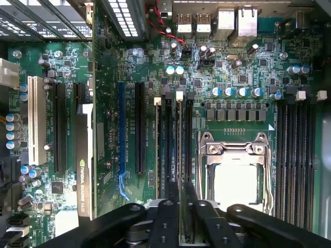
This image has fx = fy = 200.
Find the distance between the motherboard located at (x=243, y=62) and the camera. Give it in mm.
205 millimeters

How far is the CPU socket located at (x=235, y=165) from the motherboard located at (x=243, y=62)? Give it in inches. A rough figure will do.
4 inches

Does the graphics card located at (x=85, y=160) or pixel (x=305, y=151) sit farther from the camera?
pixel (x=305, y=151)

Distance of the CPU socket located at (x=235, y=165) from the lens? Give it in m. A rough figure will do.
0.20 meters

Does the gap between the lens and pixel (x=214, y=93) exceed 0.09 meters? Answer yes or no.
yes

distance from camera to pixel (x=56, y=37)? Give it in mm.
196 millimeters

